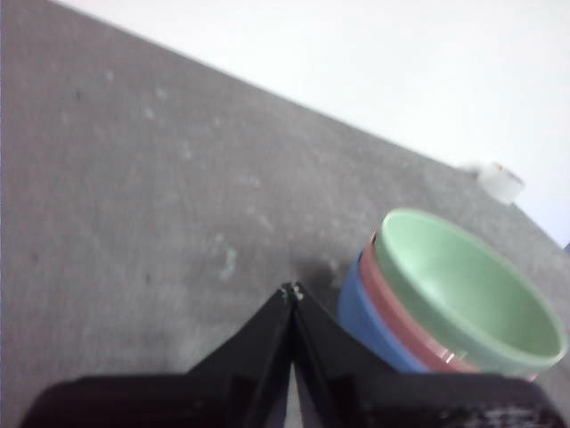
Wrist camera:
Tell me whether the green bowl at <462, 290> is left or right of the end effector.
right
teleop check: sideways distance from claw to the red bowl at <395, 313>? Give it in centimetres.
right by 6 centimeters
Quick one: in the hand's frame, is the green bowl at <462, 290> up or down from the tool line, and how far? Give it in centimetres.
down by 12 centimeters
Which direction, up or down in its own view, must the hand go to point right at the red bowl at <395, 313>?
down
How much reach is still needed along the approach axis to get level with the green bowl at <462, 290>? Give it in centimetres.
approx. 20 centimeters
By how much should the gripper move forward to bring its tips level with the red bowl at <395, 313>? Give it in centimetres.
approx. 10 centimeters
